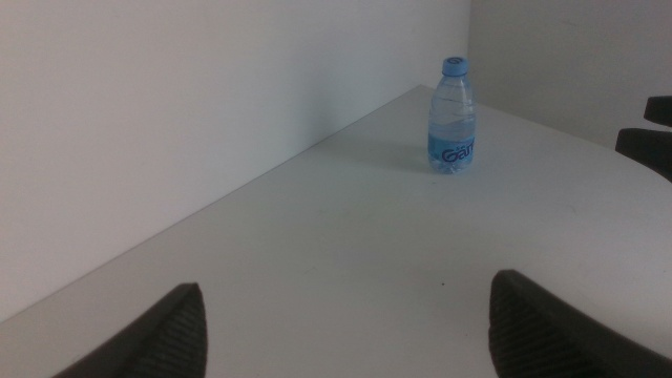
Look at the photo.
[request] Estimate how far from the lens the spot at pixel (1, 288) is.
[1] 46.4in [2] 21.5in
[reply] 2
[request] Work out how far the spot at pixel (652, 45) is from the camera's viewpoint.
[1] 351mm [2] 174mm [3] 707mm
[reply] 3
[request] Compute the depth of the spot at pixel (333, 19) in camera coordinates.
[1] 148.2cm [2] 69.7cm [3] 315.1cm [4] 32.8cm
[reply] 2
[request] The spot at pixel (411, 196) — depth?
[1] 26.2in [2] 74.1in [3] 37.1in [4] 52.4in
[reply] 1
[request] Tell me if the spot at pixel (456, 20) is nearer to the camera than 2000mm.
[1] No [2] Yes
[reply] 2
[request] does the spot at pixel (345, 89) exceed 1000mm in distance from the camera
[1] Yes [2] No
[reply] 2
